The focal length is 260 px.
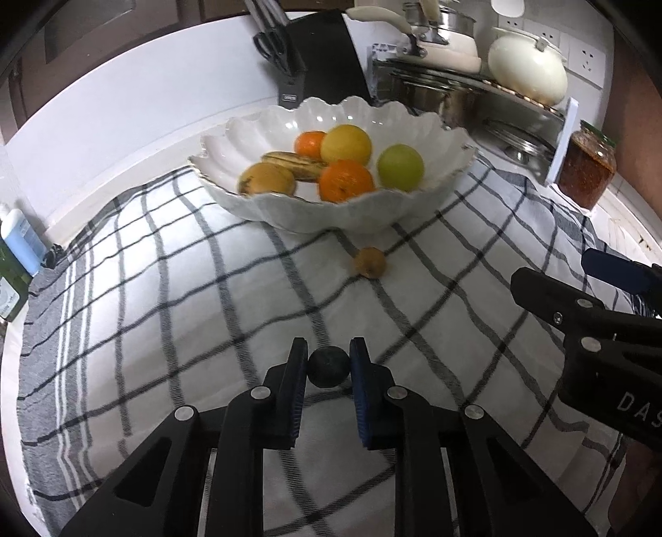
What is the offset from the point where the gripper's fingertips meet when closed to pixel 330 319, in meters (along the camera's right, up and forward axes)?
(0.002, 0.009, 0.035)

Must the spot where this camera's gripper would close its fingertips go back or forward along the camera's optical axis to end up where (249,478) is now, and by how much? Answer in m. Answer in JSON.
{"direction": "back", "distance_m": 0.090}

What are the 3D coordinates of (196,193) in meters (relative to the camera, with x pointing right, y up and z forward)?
(-0.169, 0.112, 0.283)

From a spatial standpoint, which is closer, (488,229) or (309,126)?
(488,229)

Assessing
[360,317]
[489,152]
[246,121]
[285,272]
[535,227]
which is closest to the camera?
[360,317]

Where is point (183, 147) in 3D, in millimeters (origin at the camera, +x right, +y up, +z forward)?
(-250, 231, 344)

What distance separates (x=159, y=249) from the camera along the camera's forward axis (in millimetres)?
221

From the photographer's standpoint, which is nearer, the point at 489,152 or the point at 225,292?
the point at 225,292

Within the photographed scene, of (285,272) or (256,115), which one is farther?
(256,115)

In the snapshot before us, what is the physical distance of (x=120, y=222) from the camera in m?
0.268

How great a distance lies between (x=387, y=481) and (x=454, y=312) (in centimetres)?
11.9

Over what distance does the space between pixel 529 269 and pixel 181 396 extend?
0.207m

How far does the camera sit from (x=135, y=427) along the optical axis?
0.115 metres

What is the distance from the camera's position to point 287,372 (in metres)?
0.088

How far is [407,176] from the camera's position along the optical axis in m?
0.221

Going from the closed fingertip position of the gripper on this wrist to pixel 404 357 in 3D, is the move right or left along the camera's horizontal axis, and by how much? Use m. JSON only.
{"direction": "right", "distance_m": 0.047}

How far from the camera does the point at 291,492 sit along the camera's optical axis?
0.099m

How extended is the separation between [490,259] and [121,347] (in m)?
0.325

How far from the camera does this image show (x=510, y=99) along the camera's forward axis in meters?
0.239

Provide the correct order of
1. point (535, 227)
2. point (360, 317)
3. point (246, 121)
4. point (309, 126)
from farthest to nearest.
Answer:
1. point (309, 126)
2. point (246, 121)
3. point (535, 227)
4. point (360, 317)

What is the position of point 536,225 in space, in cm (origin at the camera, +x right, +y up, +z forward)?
(24.2, 6.4, 21.7)

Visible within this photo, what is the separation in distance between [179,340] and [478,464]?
186mm

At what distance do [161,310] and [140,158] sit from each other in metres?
0.323

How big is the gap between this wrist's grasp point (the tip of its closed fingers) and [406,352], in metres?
0.053

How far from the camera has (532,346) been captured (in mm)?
139

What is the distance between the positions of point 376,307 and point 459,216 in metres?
0.143

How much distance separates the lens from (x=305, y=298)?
177 millimetres
